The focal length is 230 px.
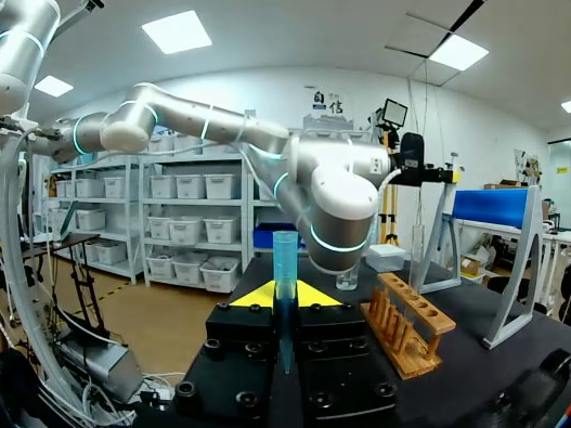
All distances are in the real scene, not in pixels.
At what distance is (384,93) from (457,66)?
1.121 metres

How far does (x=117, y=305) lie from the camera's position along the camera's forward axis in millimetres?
1579

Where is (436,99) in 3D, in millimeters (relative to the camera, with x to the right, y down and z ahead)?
(2134, -1583, 2404)

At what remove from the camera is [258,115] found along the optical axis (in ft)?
8.162

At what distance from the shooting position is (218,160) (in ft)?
6.983

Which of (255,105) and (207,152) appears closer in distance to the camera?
(207,152)

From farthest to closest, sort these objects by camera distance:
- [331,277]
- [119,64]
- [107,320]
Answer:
1. [119,64]
2. [107,320]
3. [331,277]

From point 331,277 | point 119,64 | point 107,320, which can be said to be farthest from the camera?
point 119,64

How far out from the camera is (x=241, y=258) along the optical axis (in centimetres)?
233.5

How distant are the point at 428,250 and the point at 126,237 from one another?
104.63 inches

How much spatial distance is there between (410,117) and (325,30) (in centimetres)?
153.0

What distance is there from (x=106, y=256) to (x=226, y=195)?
6.044 feet

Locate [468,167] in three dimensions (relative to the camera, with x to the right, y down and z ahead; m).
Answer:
(2.629, -0.620, 2.451)

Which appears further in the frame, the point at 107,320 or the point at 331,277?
the point at 107,320

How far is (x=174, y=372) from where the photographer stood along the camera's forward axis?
0.989 metres

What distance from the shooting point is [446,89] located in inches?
93.84

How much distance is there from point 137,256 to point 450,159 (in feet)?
13.765

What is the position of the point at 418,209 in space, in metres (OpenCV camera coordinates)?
(1.648, -0.033, 2.491)

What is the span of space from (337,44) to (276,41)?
25.99 inches

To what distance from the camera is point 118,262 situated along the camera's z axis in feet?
7.623

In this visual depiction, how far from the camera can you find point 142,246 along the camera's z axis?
2090mm

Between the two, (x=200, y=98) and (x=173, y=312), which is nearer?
(x=173, y=312)

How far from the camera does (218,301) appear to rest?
197.5cm
